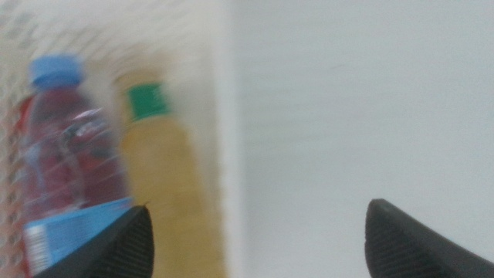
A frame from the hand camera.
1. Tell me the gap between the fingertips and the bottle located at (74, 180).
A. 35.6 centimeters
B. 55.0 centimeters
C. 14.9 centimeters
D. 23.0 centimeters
C
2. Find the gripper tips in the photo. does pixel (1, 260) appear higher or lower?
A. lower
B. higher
A
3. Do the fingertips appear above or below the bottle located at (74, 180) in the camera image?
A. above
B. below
B
